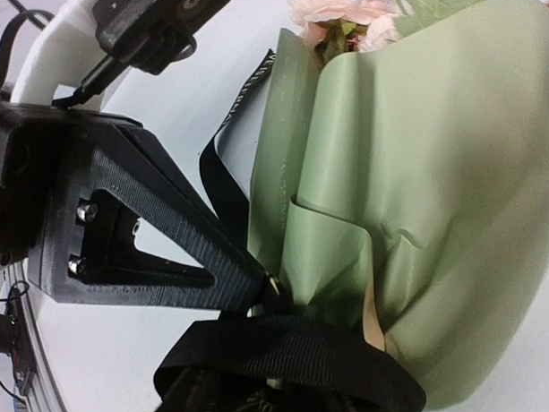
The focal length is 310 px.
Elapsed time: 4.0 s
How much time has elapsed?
4.0 seconds

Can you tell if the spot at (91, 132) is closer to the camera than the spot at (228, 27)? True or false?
True

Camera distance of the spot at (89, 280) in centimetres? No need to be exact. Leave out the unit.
9

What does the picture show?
A black robot gripper is next to a flower bouquet wrapped in green paper and tied with black ribbon.

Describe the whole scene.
A bouquet wrapped in green paper lies on a white surface, with pale pink flowers showing at the top. Black ribbon is tied around it near the bottom. Black gripper parts reach in from the left, with some cables and metal framing at the edge.

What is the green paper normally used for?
Wrapping a bouquet

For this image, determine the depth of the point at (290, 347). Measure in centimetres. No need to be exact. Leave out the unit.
7

